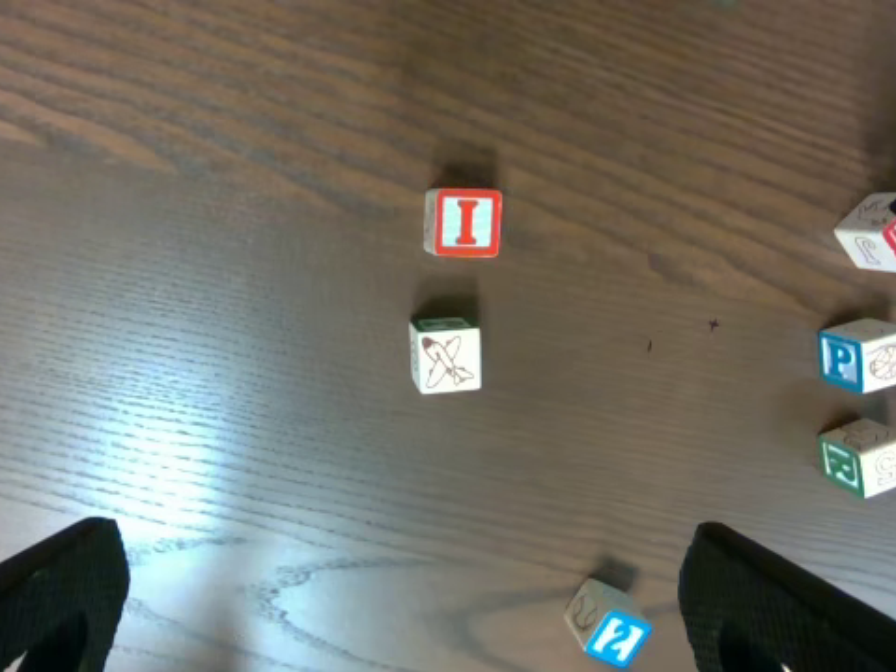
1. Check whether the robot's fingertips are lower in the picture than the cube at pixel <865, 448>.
yes
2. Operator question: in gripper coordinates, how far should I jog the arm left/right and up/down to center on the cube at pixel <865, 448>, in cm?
right by 25.7 centimetres, down by 12.9 centimetres
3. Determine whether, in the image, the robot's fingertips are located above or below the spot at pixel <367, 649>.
above
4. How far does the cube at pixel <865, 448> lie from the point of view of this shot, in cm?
around 33.0 centimetres
